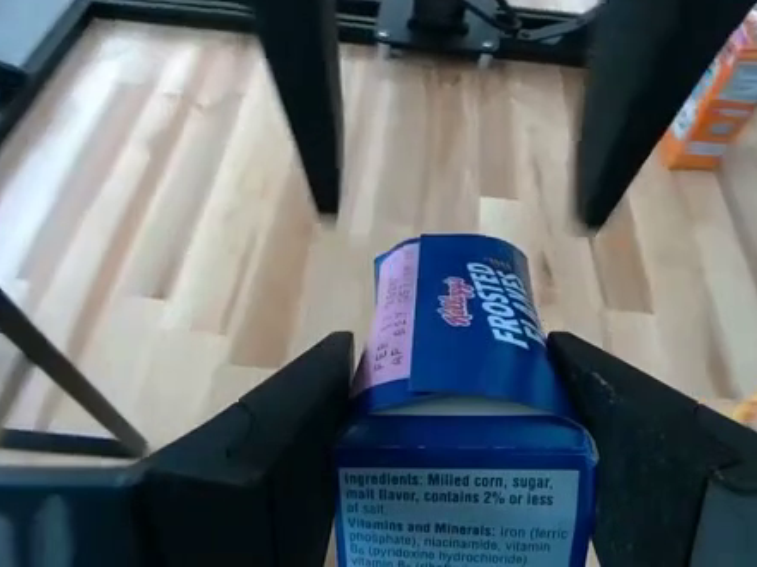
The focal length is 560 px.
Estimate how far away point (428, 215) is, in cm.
46.0
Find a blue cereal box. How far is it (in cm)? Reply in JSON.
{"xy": [466, 452], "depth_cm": 8.2}
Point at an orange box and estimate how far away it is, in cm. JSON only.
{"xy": [749, 66], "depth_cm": 42.6}
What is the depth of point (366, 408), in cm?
8.6
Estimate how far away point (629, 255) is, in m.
0.451
